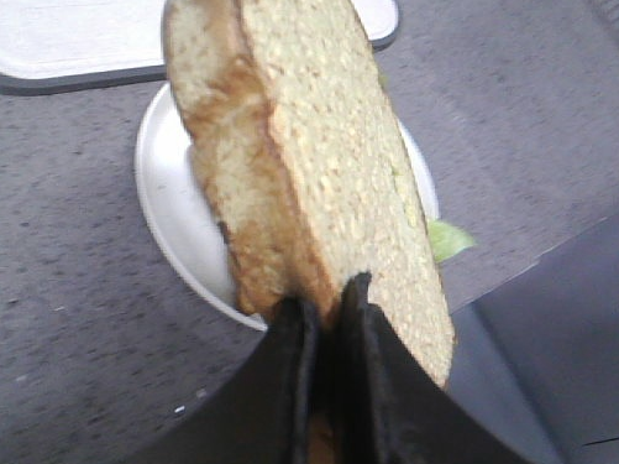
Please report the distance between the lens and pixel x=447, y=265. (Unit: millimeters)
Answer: 392
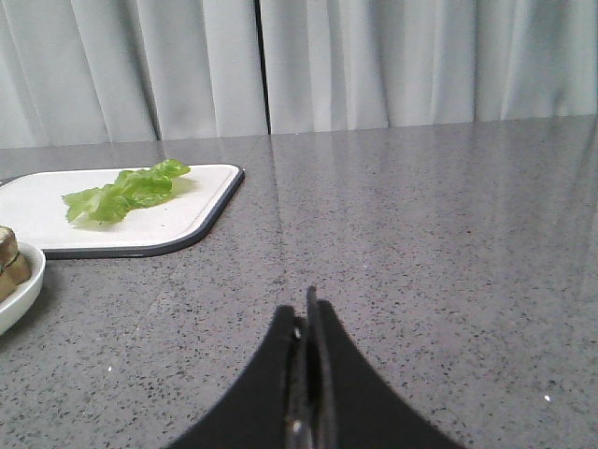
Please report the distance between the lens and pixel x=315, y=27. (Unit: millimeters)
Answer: 703
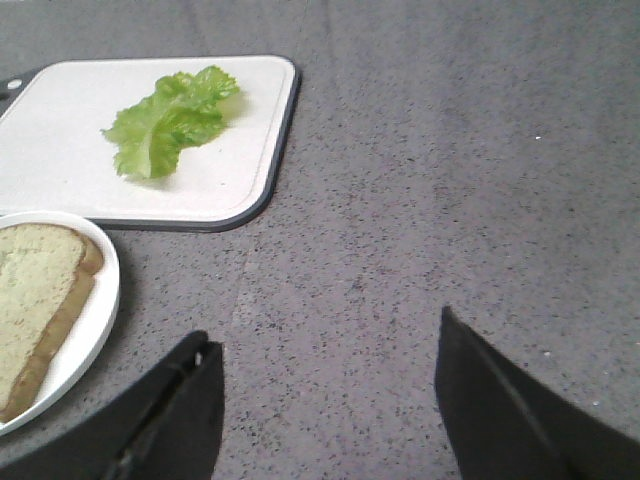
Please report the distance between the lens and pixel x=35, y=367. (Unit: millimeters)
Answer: 310
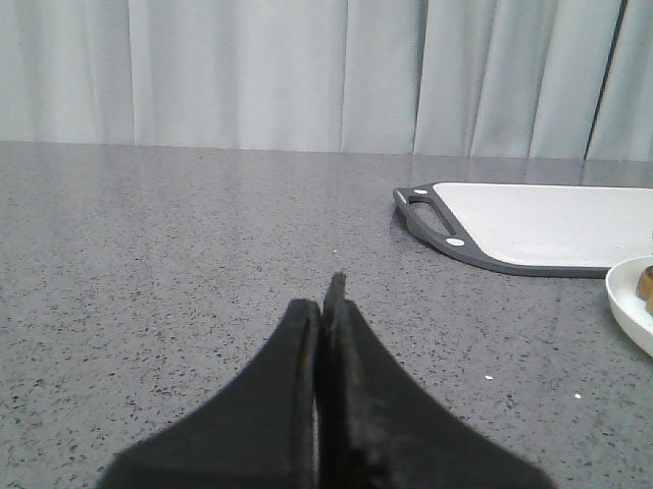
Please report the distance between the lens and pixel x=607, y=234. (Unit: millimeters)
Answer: 466
